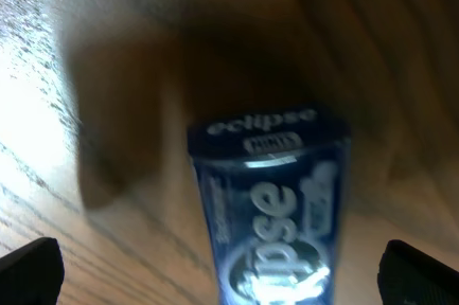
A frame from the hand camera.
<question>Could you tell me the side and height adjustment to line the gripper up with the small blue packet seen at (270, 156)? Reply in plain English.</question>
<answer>0.013 metres to the right and 0.035 metres up to line up with the small blue packet.</answer>
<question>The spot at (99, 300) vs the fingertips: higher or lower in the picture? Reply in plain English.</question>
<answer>The spot at (99, 300) is lower in the picture.</answer>
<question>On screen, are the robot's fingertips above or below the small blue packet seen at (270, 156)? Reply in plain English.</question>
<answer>In the picture, the robot's fingertips are below the small blue packet seen at (270, 156).</answer>
